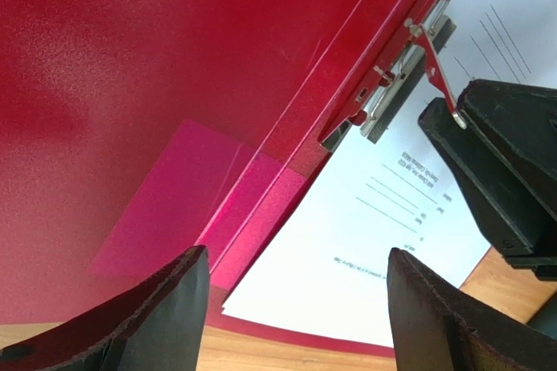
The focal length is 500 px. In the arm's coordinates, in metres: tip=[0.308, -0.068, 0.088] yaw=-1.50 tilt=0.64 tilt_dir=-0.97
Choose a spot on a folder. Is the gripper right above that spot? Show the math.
Folder: pixel (88, 81)
Going straight down, the gripper lands at: (195, 156)
Error right in the picture: about -0.035 m
Error up in the picture: about 0.040 m
Picture right, in the arm's axes = (cos(yaw), sin(yaw)) = (cos(-1.50), sin(-1.50)) = (0.071, -0.997)
Picture up, in the arm's axes = (-sin(yaw), cos(yaw)) = (0.997, 0.071)
Move = error right * picture right + error up * picture up = -0.035 * (0.071, -0.997) + 0.040 * (0.997, 0.071) = (0.037, 0.038) m
Goal = tip + move = (0.308, -0.068) + (0.037, 0.038) = (0.345, -0.030) m
Length of the move = sqrt(0.037^2 + 0.038^2) = 0.053 m
Lined up (within 0.02 m)? 0.053 >= 0.02, so no
